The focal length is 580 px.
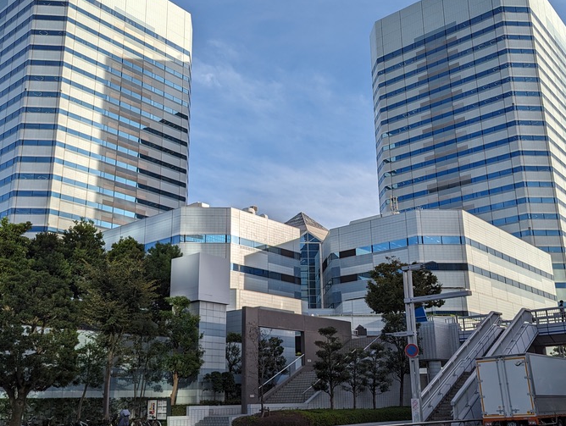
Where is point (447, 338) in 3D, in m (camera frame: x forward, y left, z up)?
(40.89, -11.78, -8.99)

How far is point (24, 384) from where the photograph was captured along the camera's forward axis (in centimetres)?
1996

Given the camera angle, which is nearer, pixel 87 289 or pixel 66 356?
pixel 66 356

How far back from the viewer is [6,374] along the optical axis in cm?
1935

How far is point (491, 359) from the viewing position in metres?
23.9

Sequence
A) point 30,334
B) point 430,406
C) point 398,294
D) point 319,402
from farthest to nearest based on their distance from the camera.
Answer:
1. point 398,294
2. point 319,402
3. point 430,406
4. point 30,334

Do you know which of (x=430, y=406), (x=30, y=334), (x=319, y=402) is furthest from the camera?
(x=319, y=402)

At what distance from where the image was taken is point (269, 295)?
2312 inches

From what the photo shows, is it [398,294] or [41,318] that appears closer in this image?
[41,318]

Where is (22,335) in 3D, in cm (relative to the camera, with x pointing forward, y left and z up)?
(1982, 889, -421)

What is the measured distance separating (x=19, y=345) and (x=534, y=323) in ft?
108

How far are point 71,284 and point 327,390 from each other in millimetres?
18193

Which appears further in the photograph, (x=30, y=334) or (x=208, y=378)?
(x=208, y=378)

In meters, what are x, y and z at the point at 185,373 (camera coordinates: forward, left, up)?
(30.09, 5.10, -8.42)

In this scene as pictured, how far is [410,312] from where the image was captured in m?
24.5

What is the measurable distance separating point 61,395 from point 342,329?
2051 centimetres

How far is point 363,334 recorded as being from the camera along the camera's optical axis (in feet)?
143

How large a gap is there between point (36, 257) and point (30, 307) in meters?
20.1

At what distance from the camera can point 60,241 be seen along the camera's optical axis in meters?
40.7

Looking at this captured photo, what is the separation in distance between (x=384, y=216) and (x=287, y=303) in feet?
60.8

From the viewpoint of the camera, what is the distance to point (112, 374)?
3080 centimetres

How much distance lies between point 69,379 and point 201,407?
392 inches

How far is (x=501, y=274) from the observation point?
73.8m
